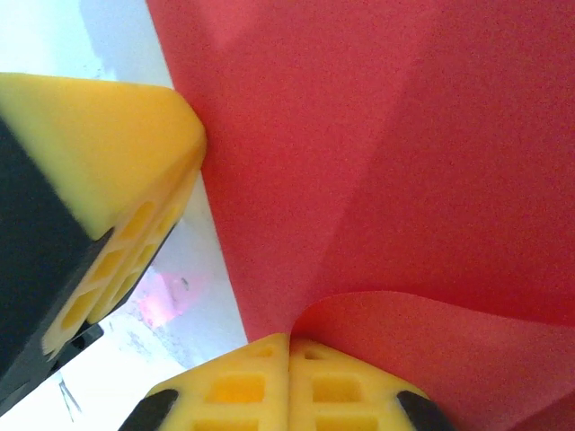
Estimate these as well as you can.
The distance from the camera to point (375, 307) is 3 in.
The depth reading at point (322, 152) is 3 in.
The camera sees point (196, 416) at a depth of 2 in.
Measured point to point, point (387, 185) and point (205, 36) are 2 in apart.
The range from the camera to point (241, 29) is 3 in.
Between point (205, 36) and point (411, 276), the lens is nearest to point (411, 276).
